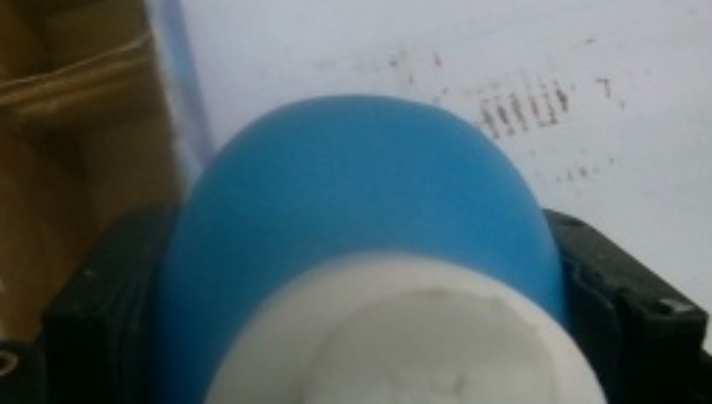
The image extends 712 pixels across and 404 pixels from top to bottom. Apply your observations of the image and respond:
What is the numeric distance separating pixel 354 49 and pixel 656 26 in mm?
222

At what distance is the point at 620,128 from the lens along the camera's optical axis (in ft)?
1.543

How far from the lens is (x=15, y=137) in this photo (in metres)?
0.316

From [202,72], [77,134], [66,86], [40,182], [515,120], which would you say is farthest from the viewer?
[515,120]

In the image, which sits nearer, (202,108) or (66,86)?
(66,86)

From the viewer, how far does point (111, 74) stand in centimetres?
30.0

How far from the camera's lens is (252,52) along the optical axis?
0.437 metres

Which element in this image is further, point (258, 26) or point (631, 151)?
point (631, 151)

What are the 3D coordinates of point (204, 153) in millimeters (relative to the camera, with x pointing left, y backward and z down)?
(89, -352, -28)

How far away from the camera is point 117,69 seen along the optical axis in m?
0.295

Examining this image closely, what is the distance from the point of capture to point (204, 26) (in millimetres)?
432

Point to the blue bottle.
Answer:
(363, 182)

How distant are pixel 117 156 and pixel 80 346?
383 mm

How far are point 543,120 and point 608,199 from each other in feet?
0.244

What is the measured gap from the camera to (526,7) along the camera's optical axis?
0.463 meters

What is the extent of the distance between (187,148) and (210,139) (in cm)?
14.4

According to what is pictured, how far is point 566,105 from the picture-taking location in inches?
18.33

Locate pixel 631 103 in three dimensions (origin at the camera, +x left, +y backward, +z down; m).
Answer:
(-0.198, -0.472, -0.072)
